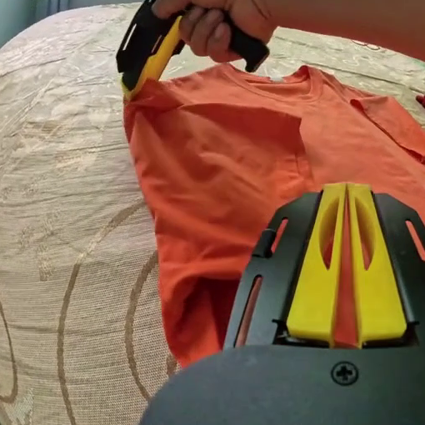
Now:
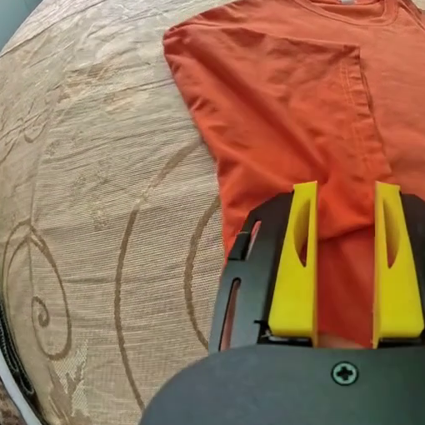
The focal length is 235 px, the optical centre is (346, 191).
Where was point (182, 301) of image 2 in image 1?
[124, 355]
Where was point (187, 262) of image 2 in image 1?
[128, 316]
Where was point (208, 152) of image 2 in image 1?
[149, 213]
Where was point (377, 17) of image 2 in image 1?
[304, 94]
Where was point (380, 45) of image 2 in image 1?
[306, 118]
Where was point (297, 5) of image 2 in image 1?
[234, 84]
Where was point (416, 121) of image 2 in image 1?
[341, 180]
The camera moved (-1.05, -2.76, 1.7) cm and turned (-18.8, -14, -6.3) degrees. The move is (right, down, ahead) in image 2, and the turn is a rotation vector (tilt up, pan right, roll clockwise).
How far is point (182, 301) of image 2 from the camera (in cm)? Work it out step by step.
Match in image 1: (124, 355)
Lens distortion: too large to triangulate
Depth ≈ 14.9 cm
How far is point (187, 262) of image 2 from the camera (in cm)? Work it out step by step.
Match in image 1: (128, 316)
Lens distortion: too large to triangulate
Depth ≈ 16.3 cm
